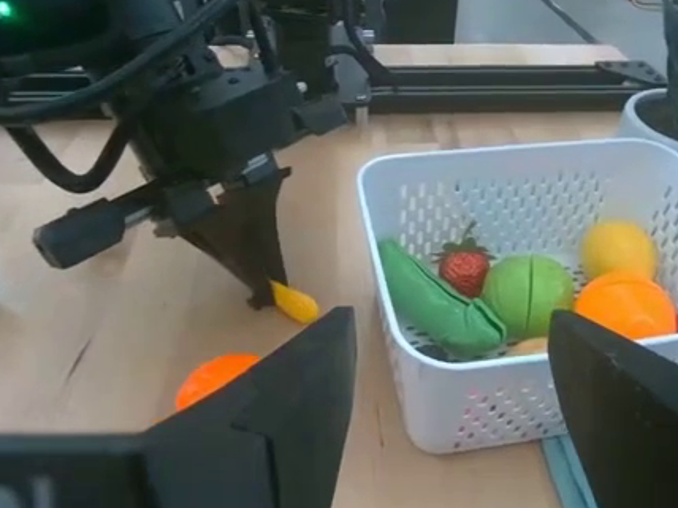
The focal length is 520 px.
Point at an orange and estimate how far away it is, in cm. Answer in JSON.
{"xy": [623, 301], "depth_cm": 26.6}
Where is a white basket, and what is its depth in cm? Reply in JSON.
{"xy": [536, 190], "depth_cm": 32.5}
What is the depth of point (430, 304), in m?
0.285
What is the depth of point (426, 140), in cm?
48.3
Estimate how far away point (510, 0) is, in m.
3.494
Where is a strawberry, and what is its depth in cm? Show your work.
Pixel: (464, 258)
Endpoints: (451, 242), (483, 282)
Apparent span = sqrt((483 - 451)^2 + (282 - 242)^2) = 51 px
True span: about 3.0 cm
Distance from the camera = focal length * true span / apparent span = 520 * 3.0 / 51 = 30.6 cm
